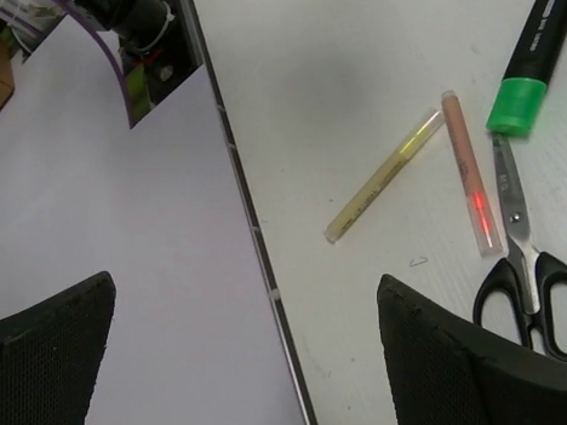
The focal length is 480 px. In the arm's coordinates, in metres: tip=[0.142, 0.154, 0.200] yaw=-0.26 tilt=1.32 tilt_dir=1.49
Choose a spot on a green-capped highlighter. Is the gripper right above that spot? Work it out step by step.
Green-capped highlighter: at (530, 56)
Where the gripper would land: (431, 352)
Gap right in the image ≈ 0.089 m
Gap up in the image ≈ 0.174 m
Image right, in the arm's axes = (cos(yaw), sin(yaw)) = (cos(-0.26), sin(-0.26)) = (0.966, -0.257)
Image up, in the arm's axes = (-sin(yaw), cos(yaw)) = (0.257, 0.966)
Move = gap right * image right + gap up * image up = 0.089 * (0.966, -0.257) + 0.174 * (0.257, 0.966) = (0.131, 0.145) m
New position = tip + move = (0.142, 0.154) + (0.131, 0.145) = (0.273, 0.299) m
Distance to move = sqrt(0.131^2 + 0.145^2) = 0.195 m
Lined up (within 0.02 m)? 0.195 >= 0.02, so no
